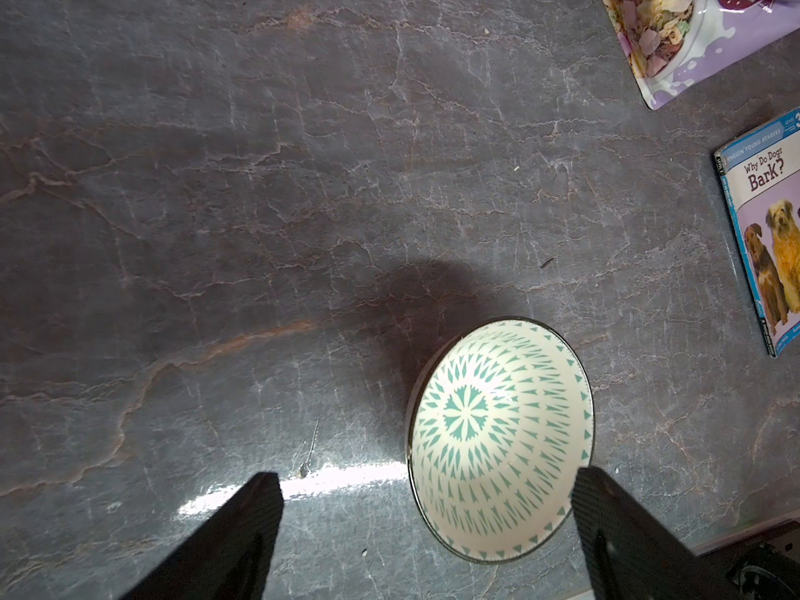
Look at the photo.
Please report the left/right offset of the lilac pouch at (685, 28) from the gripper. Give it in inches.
8.2 right
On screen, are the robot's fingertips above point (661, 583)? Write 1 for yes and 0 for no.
1
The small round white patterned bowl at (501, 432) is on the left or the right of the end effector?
right
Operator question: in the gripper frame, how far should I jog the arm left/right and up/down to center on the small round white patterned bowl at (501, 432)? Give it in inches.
1.9 right, 3.7 down
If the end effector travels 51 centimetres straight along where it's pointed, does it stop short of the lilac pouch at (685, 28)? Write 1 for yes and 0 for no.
0
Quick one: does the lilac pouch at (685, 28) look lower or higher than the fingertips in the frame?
higher
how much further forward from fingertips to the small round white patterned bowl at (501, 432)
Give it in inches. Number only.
4.1
